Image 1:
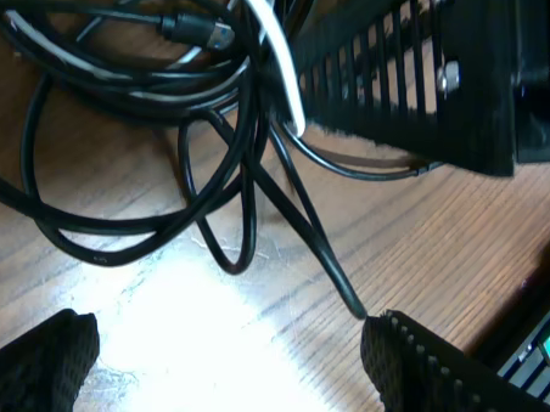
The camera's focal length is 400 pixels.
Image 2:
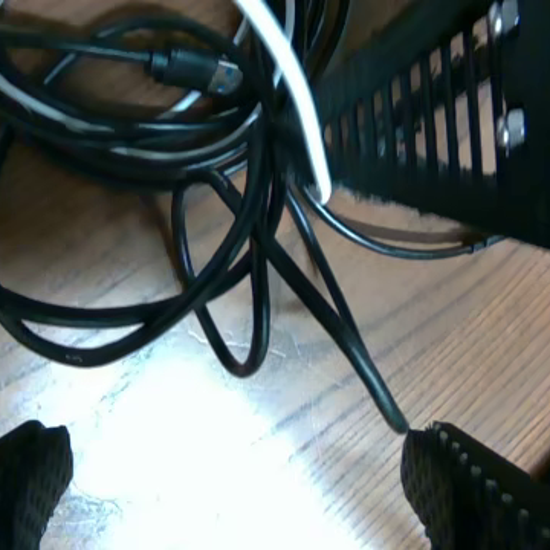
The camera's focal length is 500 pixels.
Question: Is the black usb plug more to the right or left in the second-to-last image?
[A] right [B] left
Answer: B

